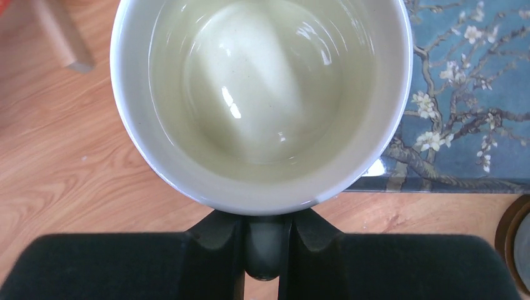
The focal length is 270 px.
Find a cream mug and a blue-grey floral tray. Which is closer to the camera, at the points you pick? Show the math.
Cream mug: at (262, 84), depth ~ 12.6 cm
Blue-grey floral tray: at (457, 150), depth ~ 24.6 cm
Depths: 12.6 < 24.6
Closer to the camera: cream mug
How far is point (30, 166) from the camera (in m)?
0.258
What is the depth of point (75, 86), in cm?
25.6
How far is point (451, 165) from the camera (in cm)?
24.7
